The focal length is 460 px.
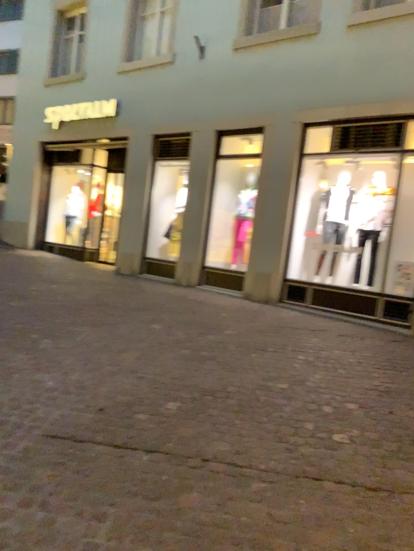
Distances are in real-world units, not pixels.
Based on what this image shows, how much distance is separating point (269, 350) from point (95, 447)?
2272 millimetres

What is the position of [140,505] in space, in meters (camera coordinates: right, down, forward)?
(-0.31, 1.10, 2.14)

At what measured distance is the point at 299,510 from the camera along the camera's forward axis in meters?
2.20

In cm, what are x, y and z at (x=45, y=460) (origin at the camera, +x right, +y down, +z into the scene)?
(-85, 102, 245)

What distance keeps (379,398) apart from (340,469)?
113cm

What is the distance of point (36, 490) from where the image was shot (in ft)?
7.23

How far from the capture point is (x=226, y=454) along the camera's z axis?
8.70ft

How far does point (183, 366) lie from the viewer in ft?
13.0

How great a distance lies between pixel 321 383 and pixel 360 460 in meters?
1.09

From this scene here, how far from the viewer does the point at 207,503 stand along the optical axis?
2.20m

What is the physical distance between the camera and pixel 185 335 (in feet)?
15.9

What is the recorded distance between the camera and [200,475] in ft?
7.95

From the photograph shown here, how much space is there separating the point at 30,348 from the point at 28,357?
20 centimetres

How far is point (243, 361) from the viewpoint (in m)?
4.15

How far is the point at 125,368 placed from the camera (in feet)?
12.4

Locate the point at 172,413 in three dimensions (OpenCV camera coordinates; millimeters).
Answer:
(-225, 962, 3082)

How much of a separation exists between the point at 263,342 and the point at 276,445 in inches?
79.1
